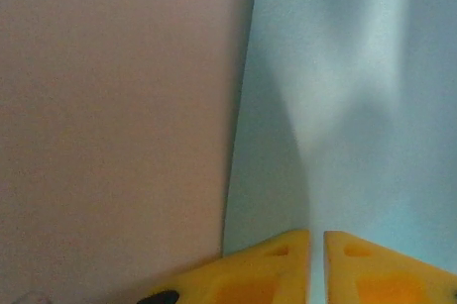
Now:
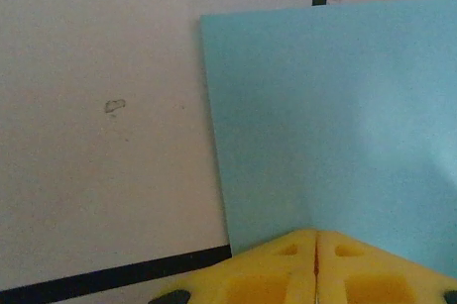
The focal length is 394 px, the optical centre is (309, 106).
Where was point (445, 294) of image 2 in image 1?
on the gripper
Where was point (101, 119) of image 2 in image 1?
out of view
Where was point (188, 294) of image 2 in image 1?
on the gripper
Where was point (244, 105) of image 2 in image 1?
out of view
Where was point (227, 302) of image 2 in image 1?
on the gripper
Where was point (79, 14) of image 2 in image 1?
out of view
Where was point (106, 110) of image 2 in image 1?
out of view
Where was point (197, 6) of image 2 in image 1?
out of view
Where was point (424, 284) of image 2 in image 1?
on the gripper
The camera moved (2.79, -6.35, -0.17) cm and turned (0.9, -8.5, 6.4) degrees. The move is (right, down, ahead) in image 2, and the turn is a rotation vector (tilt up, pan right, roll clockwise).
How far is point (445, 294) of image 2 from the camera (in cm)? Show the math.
In image 1: it moves with the camera, so can't triangulate
Depth ≈ 6.3 cm
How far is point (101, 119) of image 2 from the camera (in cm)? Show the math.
In image 1: out of view, so can't triangulate
Depth ≈ 6.6 cm
